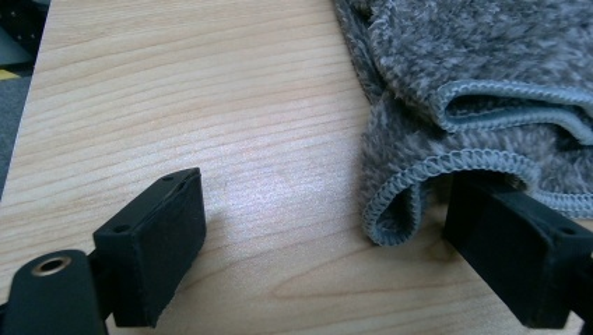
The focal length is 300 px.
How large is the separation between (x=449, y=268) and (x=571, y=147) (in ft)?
0.177

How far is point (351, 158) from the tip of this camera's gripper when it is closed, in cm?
1.6

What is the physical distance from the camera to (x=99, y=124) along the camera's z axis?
4.84 inches

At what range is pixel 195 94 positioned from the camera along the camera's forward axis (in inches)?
5.15

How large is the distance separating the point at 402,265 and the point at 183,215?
6.9 centimetres

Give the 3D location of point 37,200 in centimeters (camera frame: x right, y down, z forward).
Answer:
(-9.3, 1.2, 10.8)

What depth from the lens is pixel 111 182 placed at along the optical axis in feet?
0.364

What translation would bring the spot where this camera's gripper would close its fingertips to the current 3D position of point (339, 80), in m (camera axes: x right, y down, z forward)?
(0.009, -0.046, 0.021)

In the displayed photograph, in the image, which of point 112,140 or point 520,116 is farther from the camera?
point 112,140

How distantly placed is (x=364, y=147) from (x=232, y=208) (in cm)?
5.0

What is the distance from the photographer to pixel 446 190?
0.110m

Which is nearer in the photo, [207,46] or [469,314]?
[469,314]

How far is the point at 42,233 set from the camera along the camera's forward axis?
102 mm

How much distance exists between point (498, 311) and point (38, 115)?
0.185 m

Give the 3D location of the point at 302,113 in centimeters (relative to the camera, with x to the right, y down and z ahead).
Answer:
(0.3, -2.2, 12.6)

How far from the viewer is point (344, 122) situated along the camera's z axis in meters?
0.124

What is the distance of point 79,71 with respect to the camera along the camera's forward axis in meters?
0.137

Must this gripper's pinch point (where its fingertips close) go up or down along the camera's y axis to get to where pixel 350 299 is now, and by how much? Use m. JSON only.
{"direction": "down", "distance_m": 0.033}

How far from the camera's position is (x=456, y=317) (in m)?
0.090

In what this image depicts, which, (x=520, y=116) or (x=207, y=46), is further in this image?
(x=207, y=46)

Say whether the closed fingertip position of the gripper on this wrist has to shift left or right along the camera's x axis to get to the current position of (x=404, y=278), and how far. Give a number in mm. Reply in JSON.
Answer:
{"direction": "right", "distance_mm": 25}

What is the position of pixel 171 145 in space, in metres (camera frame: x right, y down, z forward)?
(-0.049, -0.009, 0.118)

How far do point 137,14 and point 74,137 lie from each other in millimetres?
77

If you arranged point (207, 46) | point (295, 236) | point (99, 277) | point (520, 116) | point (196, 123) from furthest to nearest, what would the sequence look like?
point (207, 46) → point (196, 123) → point (295, 236) → point (520, 116) → point (99, 277)

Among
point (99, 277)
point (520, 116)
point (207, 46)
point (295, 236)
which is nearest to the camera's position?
point (99, 277)

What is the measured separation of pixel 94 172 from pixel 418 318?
12.2cm

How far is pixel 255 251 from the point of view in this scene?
9.9 cm
